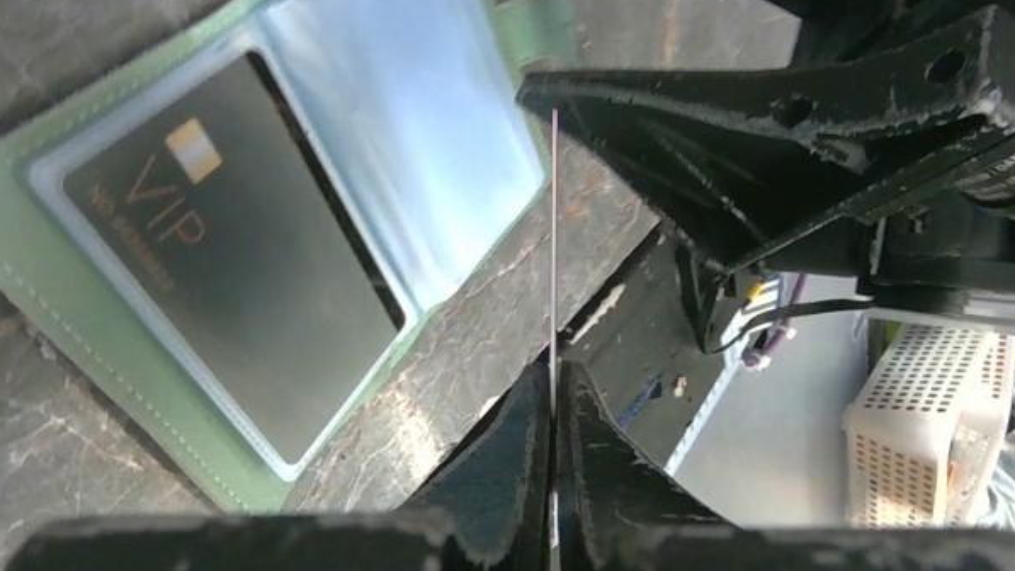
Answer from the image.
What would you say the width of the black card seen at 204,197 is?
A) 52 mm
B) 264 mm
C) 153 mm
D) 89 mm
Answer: A
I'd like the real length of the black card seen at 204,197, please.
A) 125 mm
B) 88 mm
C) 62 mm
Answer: B
